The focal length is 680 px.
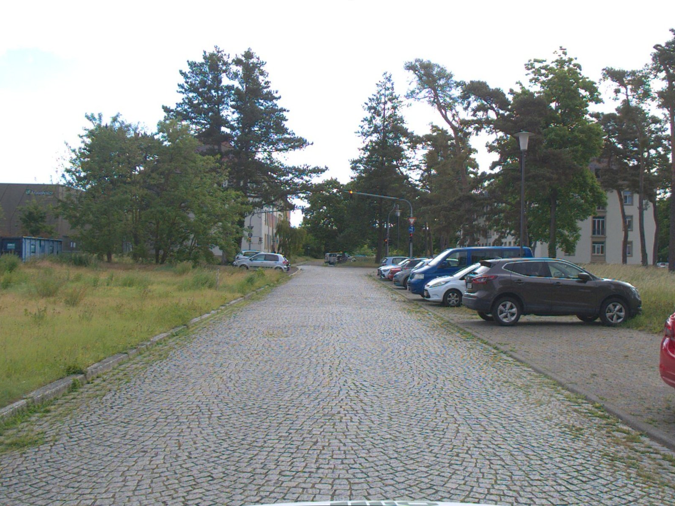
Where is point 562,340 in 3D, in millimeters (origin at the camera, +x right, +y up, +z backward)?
(4393, -1637, -13224)

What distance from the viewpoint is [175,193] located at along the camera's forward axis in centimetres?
4504

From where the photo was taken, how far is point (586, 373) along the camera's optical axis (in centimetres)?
963

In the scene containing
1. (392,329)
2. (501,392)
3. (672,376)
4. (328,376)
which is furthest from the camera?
(392,329)

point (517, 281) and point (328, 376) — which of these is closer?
point (328, 376)

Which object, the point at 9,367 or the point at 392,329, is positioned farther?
the point at 392,329

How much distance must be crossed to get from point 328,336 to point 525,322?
622 centimetres

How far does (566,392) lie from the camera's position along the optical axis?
8335 mm

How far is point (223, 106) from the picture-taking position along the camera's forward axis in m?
66.0

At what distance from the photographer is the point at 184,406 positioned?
7003 mm

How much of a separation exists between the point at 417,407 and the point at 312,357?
3505 millimetres

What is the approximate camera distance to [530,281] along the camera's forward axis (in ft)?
53.6

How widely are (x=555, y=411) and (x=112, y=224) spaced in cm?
4184

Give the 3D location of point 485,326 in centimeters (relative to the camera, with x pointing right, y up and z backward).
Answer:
(351, -166, -1608)

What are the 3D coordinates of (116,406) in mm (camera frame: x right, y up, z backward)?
(-2265, -1501, -7028)

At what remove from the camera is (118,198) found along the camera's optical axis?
49.8 m

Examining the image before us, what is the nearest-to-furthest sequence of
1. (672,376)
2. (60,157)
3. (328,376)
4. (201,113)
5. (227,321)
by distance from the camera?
1. (672,376)
2. (328,376)
3. (227,321)
4. (60,157)
5. (201,113)

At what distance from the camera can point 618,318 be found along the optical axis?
16363 mm

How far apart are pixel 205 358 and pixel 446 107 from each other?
60.4 meters

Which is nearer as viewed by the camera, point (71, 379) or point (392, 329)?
point (71, 379)

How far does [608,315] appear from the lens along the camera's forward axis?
1630 centimetres

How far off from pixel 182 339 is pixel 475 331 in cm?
633

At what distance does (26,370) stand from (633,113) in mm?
73005
